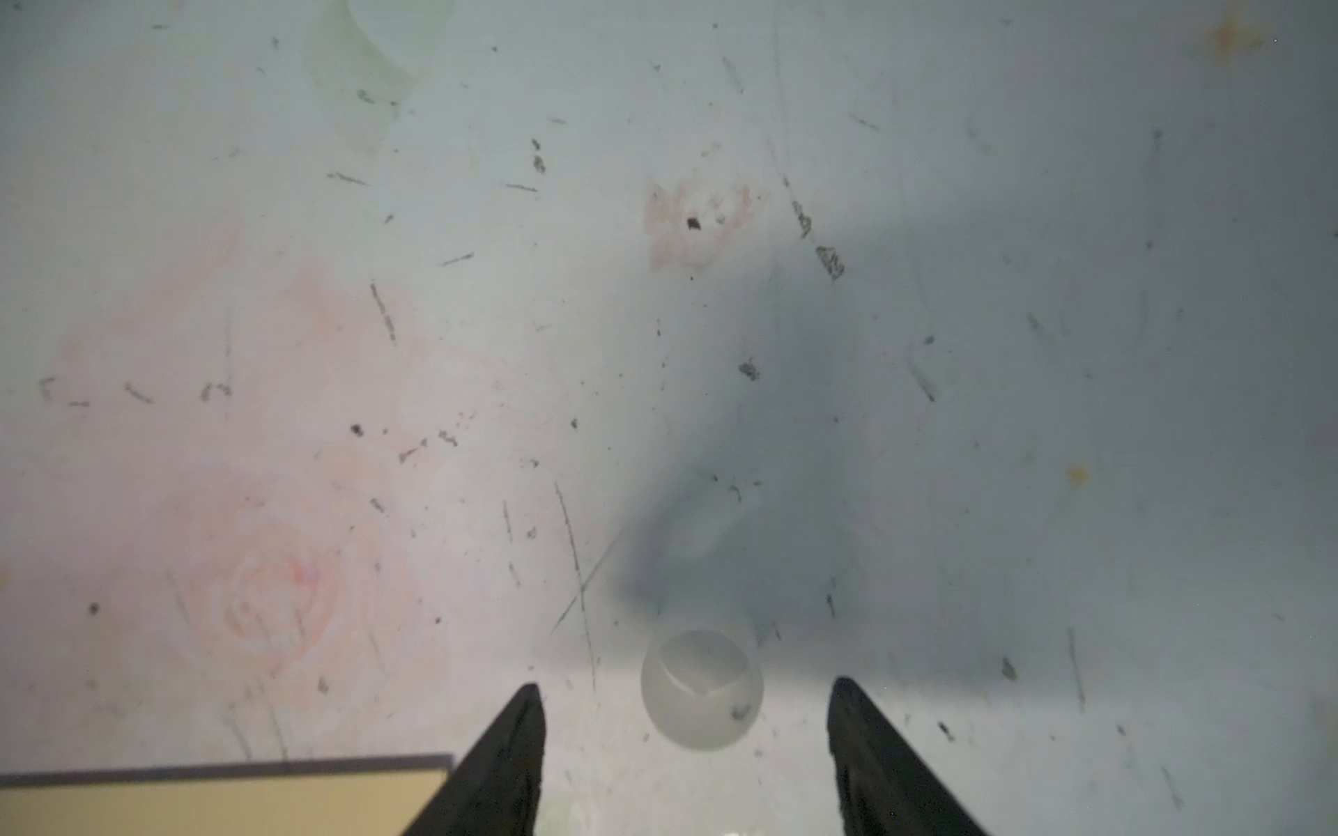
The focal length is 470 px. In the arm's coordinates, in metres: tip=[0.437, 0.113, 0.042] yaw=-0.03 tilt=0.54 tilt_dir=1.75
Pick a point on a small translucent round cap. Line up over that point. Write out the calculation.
Small translucent round cap: at (701, 699)
Spot straight below the gripper: (687, 657)
Gap right in the image: about 0.003 m
Gap up in the image: about -0.010 m
Image right, in the arm's axes = (cos(yaw), sin(yaw)) = (cos(-0.03), sin(-0.03)) = (1.000, -0.030)
Image up, in the arm's axes = (-sin(yaw), cos(yaw)) = (0.030, 1.000)
Move = gap right * image right + gap up * image up = 0.003 * (1.000, -0.030) + (-0.010) * (0.030, 1.000) = (0.003, -0.010) m
Target = tip + move = (0.437, 0.113) + (0.003, -0.010) = (0.440, 0.103) m
Length of the move = sqrt(0.003^2 + (-0.010)^2) = 0.010 m
Lined up to begin with (within 0.02 m)? 0.010 < 0.02, so yes
